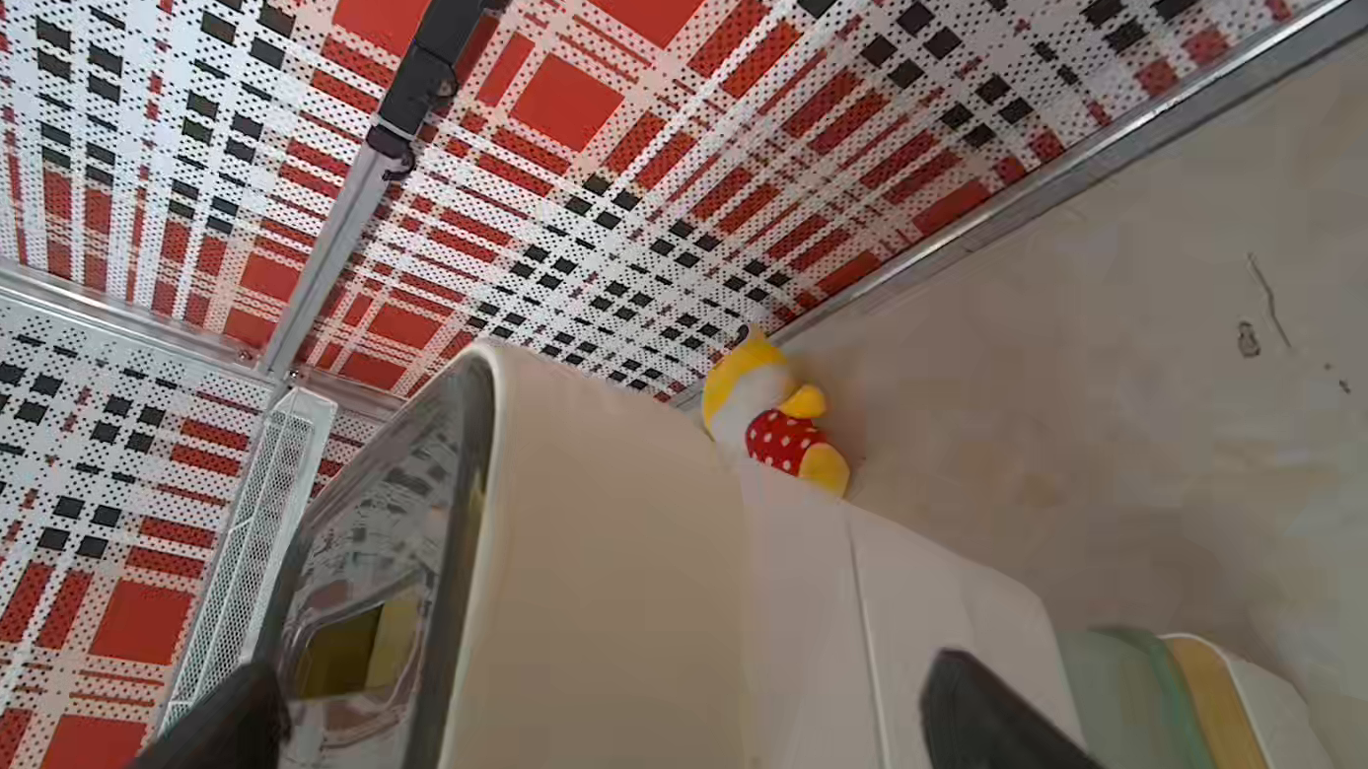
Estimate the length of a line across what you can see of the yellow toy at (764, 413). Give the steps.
Physical size ≈ 16.2 cm
Edges: (715, 365), (844, 491)
Apparent size = sqrt((844 - 715)^2 + (491 - 365)^2) = 180 px
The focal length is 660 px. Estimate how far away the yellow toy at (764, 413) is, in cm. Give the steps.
Depth = focal length * physical size / apparent size = 660 * 16.2 / 180 = 59.4 cm
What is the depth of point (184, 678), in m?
0.66
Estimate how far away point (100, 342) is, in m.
0.76
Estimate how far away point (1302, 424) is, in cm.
35.7
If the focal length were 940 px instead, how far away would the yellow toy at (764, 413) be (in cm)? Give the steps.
Depth = focal length * physical size / apparent size = 940 * 16.2 / 180 = 84.6 cm
